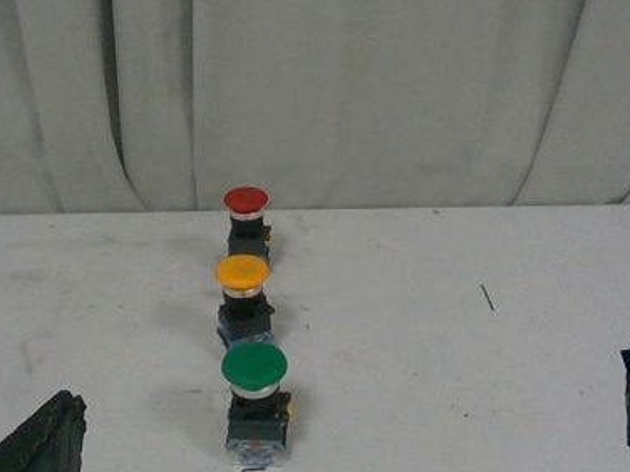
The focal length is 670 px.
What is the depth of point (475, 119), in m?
0.64
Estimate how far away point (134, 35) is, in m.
0.58
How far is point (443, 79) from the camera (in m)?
0.61
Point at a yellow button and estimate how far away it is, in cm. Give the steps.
Location: (242, 273)
Edge pixels: (216, 272), (268, 272)
Apparent size = 268 - 216 = 52 px
Real size: about 3.7 cm
Depth = focal length * real size / apparent size = 670 * 3.7 / 52 = 47.7 cm
